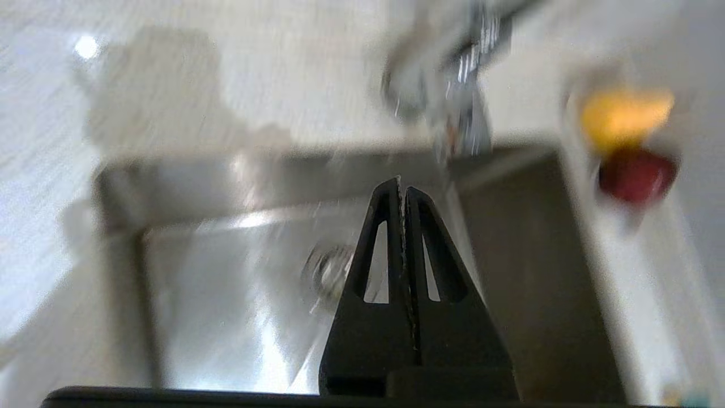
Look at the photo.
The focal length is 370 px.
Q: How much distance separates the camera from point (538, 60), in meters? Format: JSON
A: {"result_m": 0.514}
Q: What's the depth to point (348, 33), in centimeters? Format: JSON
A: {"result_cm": 33.0}
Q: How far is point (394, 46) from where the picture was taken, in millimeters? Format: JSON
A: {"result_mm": 361}
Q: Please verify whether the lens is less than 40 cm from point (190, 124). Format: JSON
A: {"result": true}
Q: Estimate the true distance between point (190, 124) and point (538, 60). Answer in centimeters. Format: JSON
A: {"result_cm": 47.1}
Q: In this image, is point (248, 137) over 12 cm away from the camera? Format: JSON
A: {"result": true}
